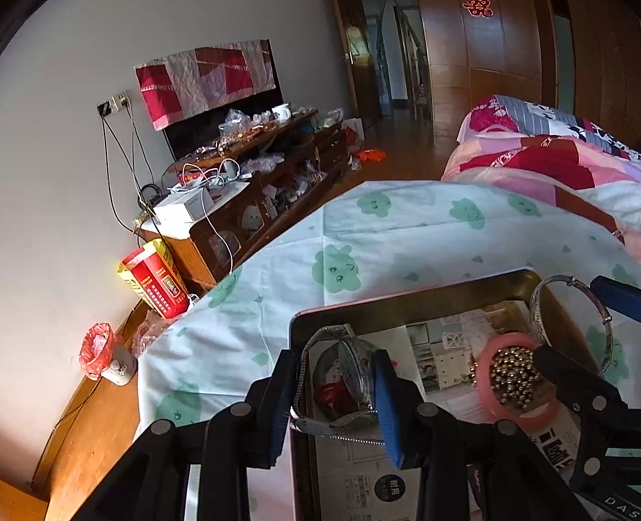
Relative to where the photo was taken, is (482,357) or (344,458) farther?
(482,357)

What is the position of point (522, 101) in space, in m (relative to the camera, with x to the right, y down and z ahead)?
(1.194, -1.011, 1.094)

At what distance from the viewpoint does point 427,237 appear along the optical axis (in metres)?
0.283

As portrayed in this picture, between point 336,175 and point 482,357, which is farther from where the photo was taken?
point 336,175

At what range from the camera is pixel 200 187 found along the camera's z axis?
3.094 feet

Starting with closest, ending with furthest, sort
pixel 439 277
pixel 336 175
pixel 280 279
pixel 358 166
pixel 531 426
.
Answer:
pixel 531 426, pixel 439 277, pixel 280 279, pixel 336 175, pixel 358 166

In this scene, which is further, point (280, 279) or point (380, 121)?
point (380, 121)

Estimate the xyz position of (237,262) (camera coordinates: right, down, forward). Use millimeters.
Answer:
(-364, 5, 1161)

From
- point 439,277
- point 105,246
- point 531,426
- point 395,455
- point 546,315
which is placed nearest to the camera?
point 395,455

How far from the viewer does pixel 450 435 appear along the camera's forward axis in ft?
0.186

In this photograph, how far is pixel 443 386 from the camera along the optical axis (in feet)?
0.531

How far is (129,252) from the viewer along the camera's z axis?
42.84 inches

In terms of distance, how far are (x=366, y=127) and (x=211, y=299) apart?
3258 mm

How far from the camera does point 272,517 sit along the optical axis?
109 millimetres

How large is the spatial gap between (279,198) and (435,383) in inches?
53.94

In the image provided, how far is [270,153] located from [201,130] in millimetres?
423

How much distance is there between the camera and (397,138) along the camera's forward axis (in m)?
2.690

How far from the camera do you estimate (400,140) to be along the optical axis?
2603 millimetres

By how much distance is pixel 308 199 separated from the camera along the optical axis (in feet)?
5.159

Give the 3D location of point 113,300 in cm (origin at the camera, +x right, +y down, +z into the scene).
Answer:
(-101.4, 16.2, 103.5)

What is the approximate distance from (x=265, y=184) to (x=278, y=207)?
6.57 inches

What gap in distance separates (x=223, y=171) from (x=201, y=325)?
3.330ft

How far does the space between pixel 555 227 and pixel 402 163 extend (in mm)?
2000
